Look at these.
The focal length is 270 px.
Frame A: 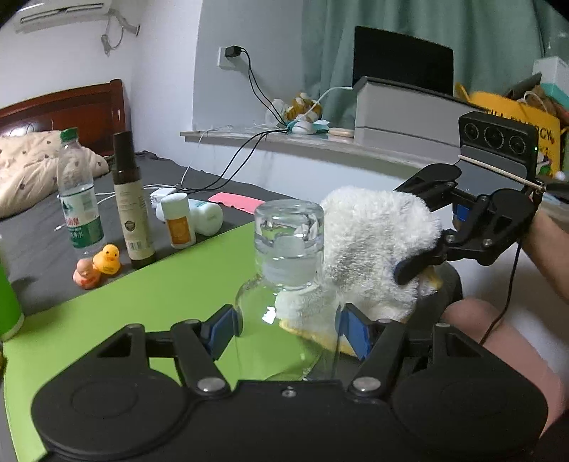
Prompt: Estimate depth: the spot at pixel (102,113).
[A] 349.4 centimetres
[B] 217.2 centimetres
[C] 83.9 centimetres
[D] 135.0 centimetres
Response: [D] 135.0 centimetres

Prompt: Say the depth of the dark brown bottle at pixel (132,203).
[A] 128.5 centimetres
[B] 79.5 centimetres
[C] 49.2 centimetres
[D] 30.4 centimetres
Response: [D] 30.4 centimetres

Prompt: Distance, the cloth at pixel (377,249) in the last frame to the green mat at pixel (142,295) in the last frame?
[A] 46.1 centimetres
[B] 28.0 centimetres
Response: [B] 28.0 centimetres

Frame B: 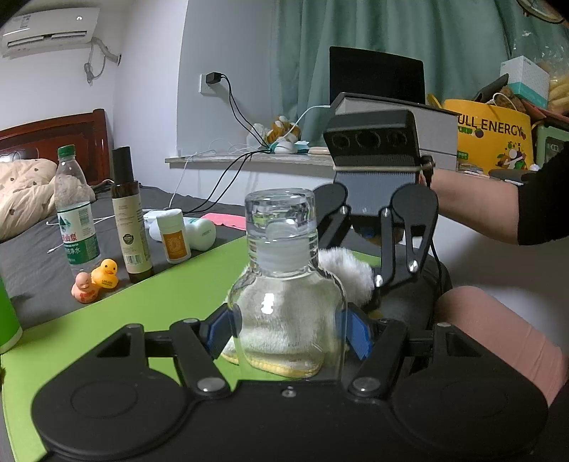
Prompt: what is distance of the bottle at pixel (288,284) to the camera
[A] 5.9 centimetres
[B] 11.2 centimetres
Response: [B] 11.2 centimetres

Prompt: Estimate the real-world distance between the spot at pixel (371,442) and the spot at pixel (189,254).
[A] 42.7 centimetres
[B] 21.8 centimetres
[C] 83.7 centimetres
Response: [A] 42.7 centimetres

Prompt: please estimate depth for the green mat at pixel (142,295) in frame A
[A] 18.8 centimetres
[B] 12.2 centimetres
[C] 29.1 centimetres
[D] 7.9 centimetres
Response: [C] 29.1 centimetres

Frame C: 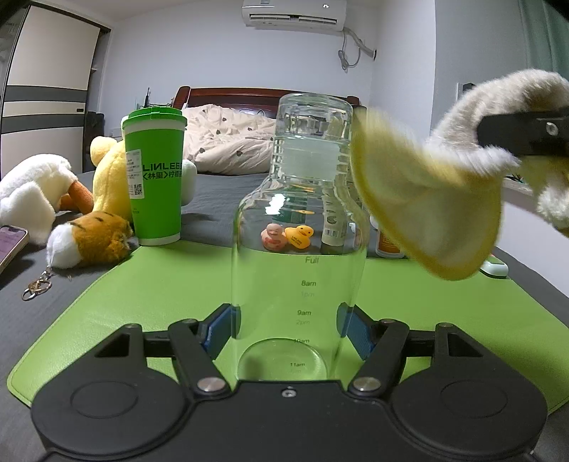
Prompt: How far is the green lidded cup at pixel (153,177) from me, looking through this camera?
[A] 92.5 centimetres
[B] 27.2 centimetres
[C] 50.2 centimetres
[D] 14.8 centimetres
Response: [B] 27.2 centimetres

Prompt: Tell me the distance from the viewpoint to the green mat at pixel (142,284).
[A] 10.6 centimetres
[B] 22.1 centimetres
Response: [B] 22.1 centimetres

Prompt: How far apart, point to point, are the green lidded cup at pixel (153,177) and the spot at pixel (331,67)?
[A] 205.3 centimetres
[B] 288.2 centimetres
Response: [A] 205.3 centimetres

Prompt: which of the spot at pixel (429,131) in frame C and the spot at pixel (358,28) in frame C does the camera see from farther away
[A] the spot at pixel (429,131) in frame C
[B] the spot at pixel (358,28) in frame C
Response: [B] the spot at pixel (358,28) in frame C

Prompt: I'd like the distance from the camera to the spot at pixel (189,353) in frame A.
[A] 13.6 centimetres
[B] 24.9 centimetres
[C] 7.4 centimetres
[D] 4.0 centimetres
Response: [C] 7.4 centimetres

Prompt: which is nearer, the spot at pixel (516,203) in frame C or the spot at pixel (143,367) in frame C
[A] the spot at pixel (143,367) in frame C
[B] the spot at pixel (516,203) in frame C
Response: [A] the spot at pixel (143,367) in frame C

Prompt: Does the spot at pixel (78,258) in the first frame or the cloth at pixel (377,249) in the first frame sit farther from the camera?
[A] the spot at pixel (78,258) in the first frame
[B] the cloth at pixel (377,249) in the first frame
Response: [A] the spot at pixel (78,258) in the first frame

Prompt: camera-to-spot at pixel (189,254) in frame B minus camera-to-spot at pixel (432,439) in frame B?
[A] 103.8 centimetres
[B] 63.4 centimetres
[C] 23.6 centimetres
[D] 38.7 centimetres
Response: [D] 38.7 centimetres

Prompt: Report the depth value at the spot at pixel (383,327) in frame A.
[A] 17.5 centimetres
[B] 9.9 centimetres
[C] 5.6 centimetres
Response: [B] 9.9 centimetres

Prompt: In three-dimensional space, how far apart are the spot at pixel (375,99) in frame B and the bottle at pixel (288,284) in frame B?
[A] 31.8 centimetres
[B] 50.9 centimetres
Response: [B] 50.9 centimetres

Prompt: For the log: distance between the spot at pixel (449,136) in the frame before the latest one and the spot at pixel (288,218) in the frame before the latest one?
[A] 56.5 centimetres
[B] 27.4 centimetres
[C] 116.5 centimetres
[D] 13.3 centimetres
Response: [A] 56.5 centimetres

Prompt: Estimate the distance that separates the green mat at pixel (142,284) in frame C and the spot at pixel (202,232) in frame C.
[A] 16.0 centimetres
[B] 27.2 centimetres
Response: [A] 16.0 centimetres

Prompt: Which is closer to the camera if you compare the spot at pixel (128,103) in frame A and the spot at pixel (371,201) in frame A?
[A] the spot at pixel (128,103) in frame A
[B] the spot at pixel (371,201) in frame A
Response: [B] the spot at pixel (371,201) in frame A

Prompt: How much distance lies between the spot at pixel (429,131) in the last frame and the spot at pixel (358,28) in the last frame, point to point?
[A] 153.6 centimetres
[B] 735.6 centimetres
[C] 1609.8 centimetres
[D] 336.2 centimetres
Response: [A] 153.6 centimetres

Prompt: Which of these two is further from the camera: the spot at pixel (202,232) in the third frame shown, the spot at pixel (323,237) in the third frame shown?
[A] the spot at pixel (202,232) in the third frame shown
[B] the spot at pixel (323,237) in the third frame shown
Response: [A] the spot at pixel (202,232) in the third frame shown

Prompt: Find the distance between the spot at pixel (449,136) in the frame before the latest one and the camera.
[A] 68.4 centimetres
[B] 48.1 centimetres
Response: [B] 48.1 centimetres

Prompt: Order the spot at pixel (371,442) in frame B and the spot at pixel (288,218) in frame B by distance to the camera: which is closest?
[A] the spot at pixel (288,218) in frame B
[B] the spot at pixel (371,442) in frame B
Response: [B] the spot at pixel (371,442) in frame B

